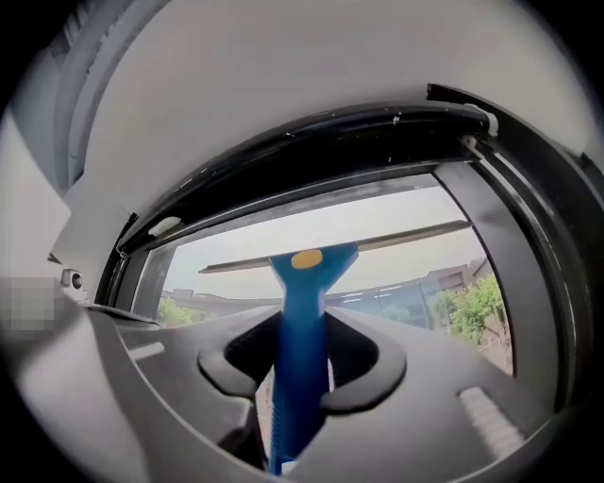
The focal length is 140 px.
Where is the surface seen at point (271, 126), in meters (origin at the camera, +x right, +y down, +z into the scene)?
(-0.057, -0.183, 0.196)

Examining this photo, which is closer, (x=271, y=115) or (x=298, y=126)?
(x=298, y=126)

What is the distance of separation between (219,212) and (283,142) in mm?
92

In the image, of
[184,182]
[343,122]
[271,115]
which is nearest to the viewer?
[343,122]

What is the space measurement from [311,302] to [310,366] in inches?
1.55

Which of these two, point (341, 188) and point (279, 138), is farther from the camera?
point (341, 188)

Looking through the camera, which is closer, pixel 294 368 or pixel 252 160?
pixel 294 368

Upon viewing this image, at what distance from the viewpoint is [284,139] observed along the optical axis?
0.322 ft

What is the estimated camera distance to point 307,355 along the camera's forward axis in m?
0.068

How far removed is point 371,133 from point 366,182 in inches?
3.96

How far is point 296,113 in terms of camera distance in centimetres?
18.0

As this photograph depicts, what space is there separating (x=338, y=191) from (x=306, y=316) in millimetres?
169

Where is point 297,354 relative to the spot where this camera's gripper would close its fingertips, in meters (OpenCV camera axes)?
(0.002, 0.014, -0.038)

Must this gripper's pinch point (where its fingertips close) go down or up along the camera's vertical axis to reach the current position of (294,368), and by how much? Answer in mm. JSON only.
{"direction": "down", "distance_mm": 21}

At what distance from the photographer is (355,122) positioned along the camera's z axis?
8.7 centimetres

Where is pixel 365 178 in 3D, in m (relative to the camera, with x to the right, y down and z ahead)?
(0.082, -0.082, 0.180)

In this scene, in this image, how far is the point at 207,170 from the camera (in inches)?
4.62

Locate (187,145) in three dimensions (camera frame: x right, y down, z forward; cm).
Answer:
(-22.5, -17.7, 19.5)

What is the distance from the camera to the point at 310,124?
0.093m

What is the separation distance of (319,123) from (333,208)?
10.3 cm

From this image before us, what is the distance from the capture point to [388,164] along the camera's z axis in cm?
9.7

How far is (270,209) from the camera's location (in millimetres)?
218

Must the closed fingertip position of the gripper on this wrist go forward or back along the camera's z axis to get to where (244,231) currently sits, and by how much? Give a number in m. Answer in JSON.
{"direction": "forward", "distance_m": 0.106}

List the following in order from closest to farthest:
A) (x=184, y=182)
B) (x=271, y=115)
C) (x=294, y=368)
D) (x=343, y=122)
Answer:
(x=294, y=368) → (x=343, y=122) → (x=184, y=182) → (x=271, y=115)

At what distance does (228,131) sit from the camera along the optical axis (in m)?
0.192

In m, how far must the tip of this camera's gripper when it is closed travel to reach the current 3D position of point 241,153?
0.137

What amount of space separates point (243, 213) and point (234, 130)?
14.6 cm
